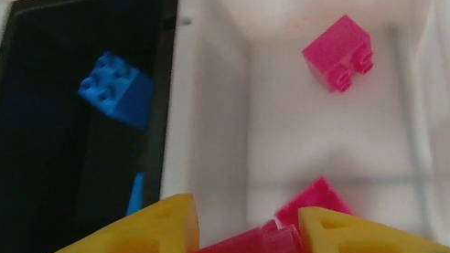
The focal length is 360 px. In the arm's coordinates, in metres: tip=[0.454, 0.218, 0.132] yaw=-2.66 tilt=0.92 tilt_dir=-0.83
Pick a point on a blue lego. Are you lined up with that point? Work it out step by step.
Blue lego: at (116, 88)
Where the gripper would land if it went straight down: (322, 231)
Gap right in the picture ≈ -0.109 m
Gap up in the picture ≈ 0.083 m
Picture right, in the arm's axes = (cos(yaw), sin(yaw)) = (cos(-2.66), sin(-2.66)) = (-0.886, -0.463)
Picture up, in the arm's axes = (-sin(yaw), cos(yaw)) = (0.463, -0.886)
Move = gap right × picture right + gap up × picture up = -0.109 × (-0.886, -0.463) + 0.083 × (0.463, -0.886) = (0.135, -0.023) m
Goal = tip + move = (0.454, 0.218) + (0.135, -0.023) = (0.589, 0.195) m
Distance to move = √(0.135² + (-0.023)²) = 0.137 m
Lined up (within 0.02 m)? 0.137 ≥ 0.02, so no
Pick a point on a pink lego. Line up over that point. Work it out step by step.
Pink lego: at (340, 52)
Where the gripper would land if it went straight down: (322, 231)
Gap right in the picture ≈ 0.023 m
Gap up in the picture ≈ 0.086 m
Picture right, in the arm's axes = (cos(yaw), sin(yaw)) = (cos(-2.66), sin(-2.66)) = (-0.886, -0.463)
Picture up, in the arm's axes = (-sin(yaw), cos(yaw)) = (0.463, -0.886)
Move = gap right × picture right + gap up × picture up = 0.023 × (-0.886, -0.463) + 0.086 × (0.463, -0.886) = (0.019, -0.087) m
Goal = tip + move = (0.454, 0.218) + (0.019, -0.087) = (0.473, 0.131) m
Distance to move = √(0.019² + (-0.087)²) = 0.089 m
Lined up to begin with (within 0.02 m)? 0.089 ≥ 0.02, so no
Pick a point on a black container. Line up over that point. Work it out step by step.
Black container: at (51, 168)
Where the gripper would land if it went straight down: (322, 231)
Gap right in the picture ≈ -0.160 m
Gap up in the picture ≈ 0.041 m
Picture right, in the arm's axes = (cos(yaw), sin(yaw)) = (cos(-2.66), sin(-2.66)) = (-0.886, -0.463)
Picture up, in the arm's axes = (-sin(yaw), cos(yaw)) = (0.463, -0.886)
Move = gap right × picture right + gap up × picture up = -0.160 × (-0.886, -0.463) + 0.041 × (0.463, -0.886) = (0.161, 0.038) m
Goal = tip + move = (0.454, 0.218) + (0.161, 0.038) = (0.615, 0.256) m
Distance to move = √(0.161² + 0.038²) = 0.165 m
Lined up to begin with (within 0.02 m)? 0.165 ≥ 0.02, so no
